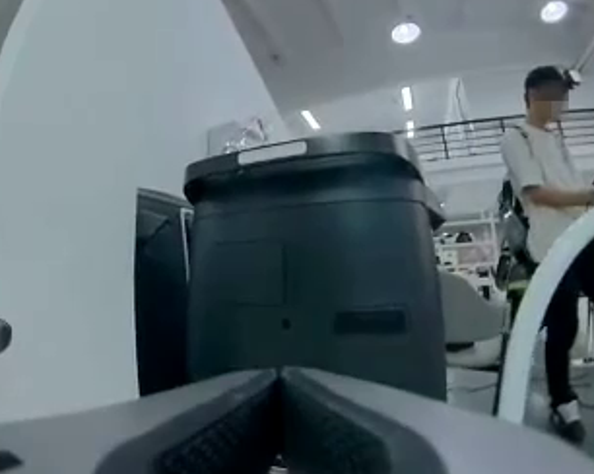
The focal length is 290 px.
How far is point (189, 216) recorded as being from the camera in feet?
3.162

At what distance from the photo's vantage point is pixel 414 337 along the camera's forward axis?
469mm

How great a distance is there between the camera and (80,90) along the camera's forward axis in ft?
1.134

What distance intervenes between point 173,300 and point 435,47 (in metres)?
5.941

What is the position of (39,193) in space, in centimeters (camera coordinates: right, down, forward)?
(-33.1, -5.3, 30.0)

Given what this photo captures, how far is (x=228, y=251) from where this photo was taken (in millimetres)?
574

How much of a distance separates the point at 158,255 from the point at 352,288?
596mm

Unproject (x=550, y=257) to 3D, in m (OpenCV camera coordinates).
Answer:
(0.149, 0.014, 0.143)

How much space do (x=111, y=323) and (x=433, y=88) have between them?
20.194ft

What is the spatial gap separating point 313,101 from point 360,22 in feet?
6.080

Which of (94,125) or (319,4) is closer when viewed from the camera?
(94,125)

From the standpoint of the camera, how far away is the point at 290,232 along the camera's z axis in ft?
1.752

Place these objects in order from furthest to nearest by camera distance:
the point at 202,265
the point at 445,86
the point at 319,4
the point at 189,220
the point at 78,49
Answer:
1. the point at 445,86
2. the point at 319,4
3. the point at 189,220
4. the point at 202,265
5. the point at 78,49

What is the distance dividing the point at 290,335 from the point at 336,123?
5830 millimetres

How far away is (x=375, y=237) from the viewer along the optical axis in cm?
50.0

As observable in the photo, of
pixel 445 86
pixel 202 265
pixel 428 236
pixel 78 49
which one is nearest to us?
pixel 78 49

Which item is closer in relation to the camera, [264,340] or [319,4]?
[264,340]

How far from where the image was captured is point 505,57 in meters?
4.332

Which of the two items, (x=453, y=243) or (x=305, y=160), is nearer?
(x=305, y=160)

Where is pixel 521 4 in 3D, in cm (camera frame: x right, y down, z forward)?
(376.9, -375.9, 335.7)

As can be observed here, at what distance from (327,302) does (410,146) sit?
1.034 feet

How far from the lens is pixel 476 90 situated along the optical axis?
476.8 cm

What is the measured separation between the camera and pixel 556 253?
14.2 cm
